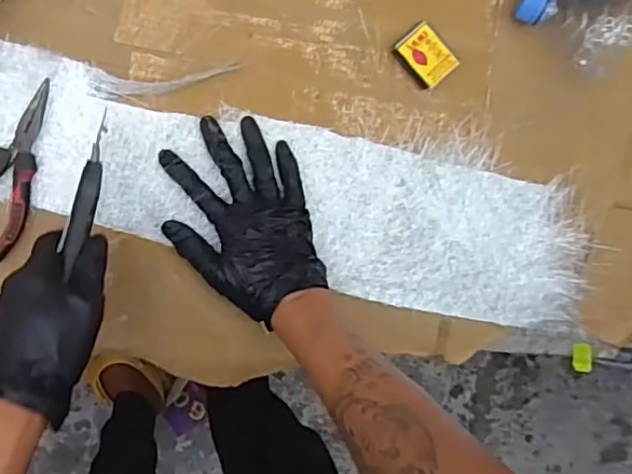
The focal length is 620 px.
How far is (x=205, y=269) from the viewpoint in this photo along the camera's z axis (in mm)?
534

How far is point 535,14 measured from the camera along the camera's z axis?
1.834 feet

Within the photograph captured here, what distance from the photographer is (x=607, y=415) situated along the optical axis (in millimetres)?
1409

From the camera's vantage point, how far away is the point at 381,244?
587mm

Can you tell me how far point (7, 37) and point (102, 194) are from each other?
156 millimetres

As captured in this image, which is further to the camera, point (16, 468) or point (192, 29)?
point (192, 29)

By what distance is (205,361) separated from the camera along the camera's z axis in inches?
22.63

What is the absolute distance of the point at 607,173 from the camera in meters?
0.629

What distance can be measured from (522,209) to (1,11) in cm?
49.9

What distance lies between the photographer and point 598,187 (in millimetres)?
626

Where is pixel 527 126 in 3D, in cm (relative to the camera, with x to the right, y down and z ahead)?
(19.6, -10.7, 61.2)

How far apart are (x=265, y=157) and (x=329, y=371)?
0.189m

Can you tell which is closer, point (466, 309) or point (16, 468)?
point (16, 468)

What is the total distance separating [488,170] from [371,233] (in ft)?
0.401

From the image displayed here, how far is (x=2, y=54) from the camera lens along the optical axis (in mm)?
466

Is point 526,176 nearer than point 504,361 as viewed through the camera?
Yes

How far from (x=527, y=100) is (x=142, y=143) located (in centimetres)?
36.2

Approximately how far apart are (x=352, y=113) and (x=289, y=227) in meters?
0.120

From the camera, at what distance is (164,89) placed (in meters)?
0.505

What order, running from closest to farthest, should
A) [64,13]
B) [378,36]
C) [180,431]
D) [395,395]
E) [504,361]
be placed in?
[395,395]
[64,13]
[378,36]
[180,431]
[504,361]

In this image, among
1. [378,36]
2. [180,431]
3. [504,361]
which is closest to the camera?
[378,36]

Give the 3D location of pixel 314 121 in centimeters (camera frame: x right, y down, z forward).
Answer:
(-0.3, -10.7, 56.2)

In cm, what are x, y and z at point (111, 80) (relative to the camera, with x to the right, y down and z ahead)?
(-17.4, -13.3, 49.3)
